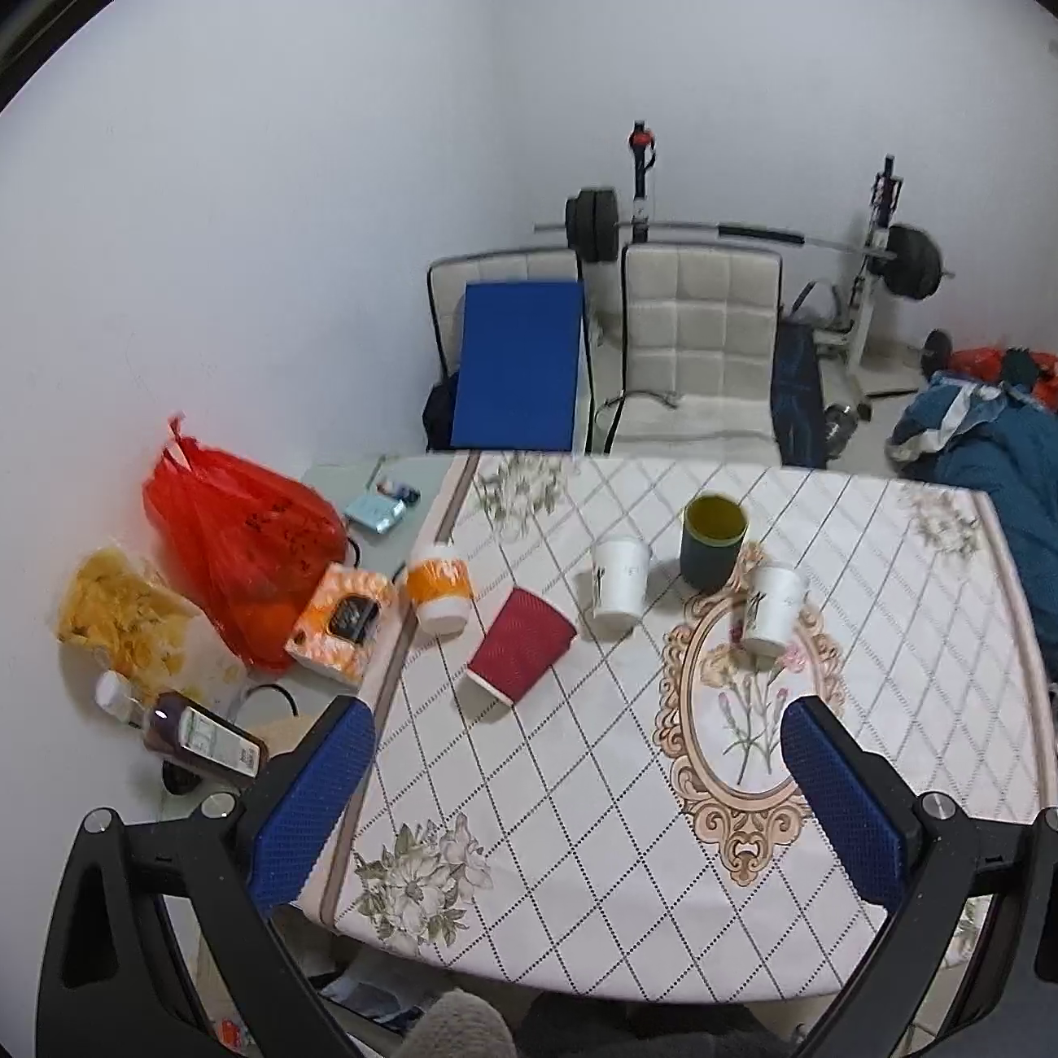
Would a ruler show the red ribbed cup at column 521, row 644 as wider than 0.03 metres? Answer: yep
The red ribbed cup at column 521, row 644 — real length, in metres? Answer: approx. 0.107 metres
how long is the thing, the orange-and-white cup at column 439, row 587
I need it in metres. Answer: approx. 0.107 metres
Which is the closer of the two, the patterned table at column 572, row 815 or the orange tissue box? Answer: the patterned table
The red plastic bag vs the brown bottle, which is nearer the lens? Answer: the brown bottle
